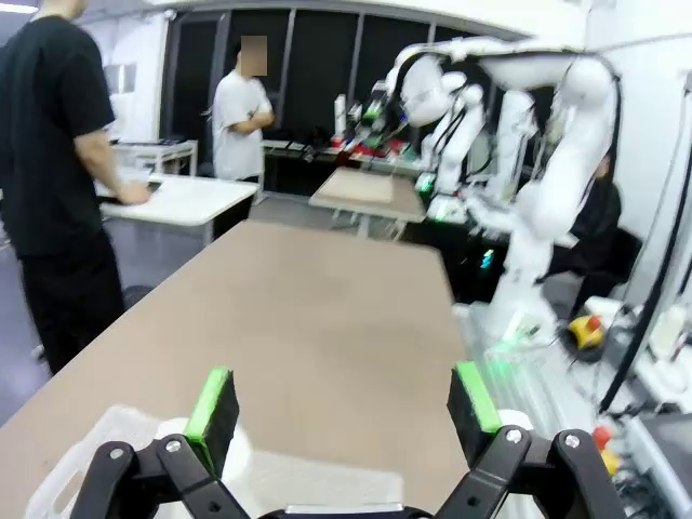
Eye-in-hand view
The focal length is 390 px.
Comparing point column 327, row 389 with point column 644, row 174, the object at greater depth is point column 644, row 174.
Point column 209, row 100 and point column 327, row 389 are 5.5m apart.
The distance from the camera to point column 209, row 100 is 5.0m.
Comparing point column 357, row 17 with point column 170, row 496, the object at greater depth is point column 357, row 17.
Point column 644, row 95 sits 2.4m from the camera.
